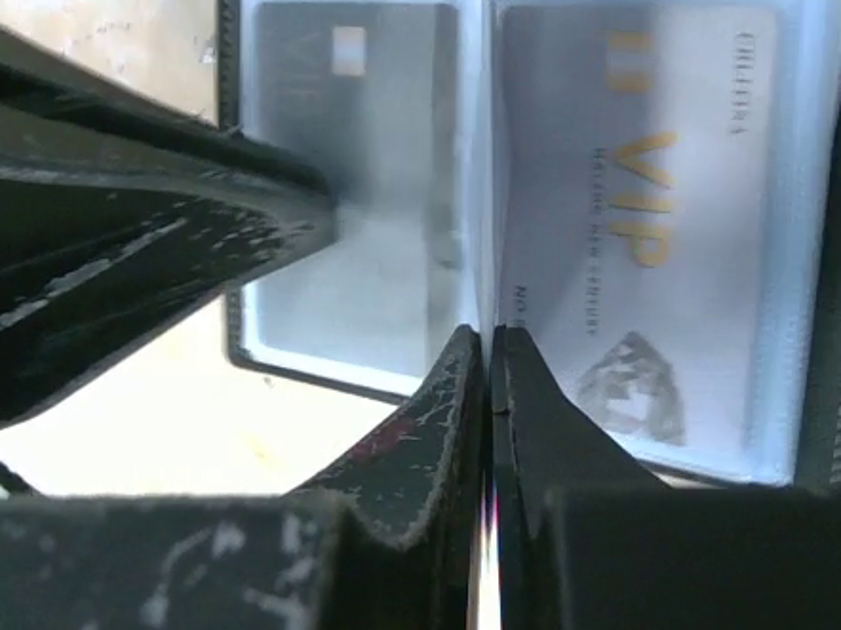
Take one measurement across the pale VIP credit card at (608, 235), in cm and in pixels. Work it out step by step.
Real size ≈ 5.4 cm
Opposite edges: (505, 231), (764, 242)
Apparent size = √((764 − 505)² + (242 − 231)²) = 259 px
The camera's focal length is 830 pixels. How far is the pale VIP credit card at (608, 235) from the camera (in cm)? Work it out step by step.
Depth = focal length × real size ÷ apparent size = 830 × 5.4 ÷ 259 = 17.3 cm
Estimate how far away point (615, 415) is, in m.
0.176
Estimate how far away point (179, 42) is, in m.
0.222
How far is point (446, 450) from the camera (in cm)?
8.8
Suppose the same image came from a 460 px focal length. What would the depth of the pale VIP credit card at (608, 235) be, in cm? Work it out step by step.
Depth = focal length × real size ÷ apparent size = 460 × 5.4 ÷ 259 = 9.6 cm
